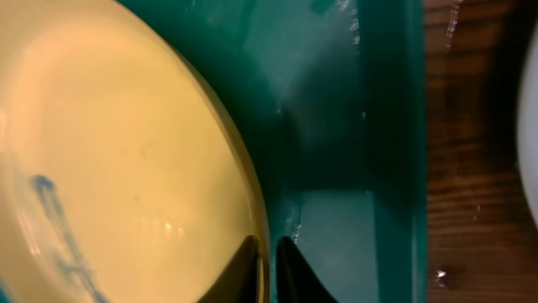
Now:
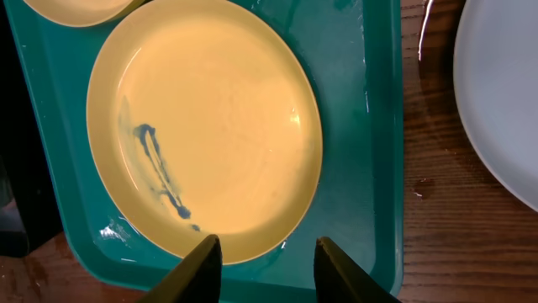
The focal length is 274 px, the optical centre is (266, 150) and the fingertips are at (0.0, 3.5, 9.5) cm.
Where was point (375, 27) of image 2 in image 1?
[380, 34]
